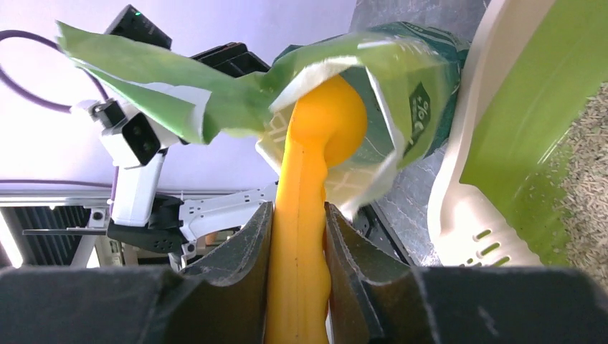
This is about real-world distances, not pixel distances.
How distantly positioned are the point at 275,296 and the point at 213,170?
2.766 feet

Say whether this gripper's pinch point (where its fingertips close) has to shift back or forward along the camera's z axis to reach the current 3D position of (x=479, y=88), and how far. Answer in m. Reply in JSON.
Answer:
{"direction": "forward", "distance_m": 0.057}

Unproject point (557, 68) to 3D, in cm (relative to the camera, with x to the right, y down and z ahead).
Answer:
(19.5, -8.0, 23.4)

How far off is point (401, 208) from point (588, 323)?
0.476 m

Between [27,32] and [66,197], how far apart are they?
0.414m

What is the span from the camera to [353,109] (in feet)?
0.575

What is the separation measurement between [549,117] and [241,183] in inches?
31.71

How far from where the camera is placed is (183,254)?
0.568m

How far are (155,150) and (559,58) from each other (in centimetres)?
35.2

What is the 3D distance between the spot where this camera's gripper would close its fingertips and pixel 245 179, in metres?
0.818

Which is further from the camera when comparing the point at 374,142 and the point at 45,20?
the point at 45,20

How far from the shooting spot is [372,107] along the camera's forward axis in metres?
0.188

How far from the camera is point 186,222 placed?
550mm

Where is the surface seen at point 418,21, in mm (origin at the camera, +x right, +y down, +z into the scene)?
(172, -225, 456)

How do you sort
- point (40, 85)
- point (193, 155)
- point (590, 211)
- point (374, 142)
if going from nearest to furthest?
1. point (374, 142)
2. point (590, 211)
3. point (40, 85)
4. point (193, 155)

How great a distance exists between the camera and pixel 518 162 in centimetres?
28.4

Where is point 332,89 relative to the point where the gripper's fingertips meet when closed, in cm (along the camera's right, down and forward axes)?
(1.9, -6.5, 2.5)

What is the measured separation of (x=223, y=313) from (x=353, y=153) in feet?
0.447

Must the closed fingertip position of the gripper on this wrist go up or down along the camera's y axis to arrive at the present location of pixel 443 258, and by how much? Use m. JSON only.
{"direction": "down", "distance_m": 0.061}

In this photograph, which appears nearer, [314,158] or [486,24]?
[314,158]

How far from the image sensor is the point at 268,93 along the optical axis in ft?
0.614

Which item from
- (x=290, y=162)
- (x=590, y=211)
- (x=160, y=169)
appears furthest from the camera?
(x=160, y=169)

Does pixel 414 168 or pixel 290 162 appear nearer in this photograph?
pixel 290 162

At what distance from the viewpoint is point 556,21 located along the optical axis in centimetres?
21.1

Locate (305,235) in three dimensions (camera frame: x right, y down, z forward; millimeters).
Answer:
(1, 23, 113)

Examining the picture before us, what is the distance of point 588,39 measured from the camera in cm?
22.1

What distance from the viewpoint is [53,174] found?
79.6cm
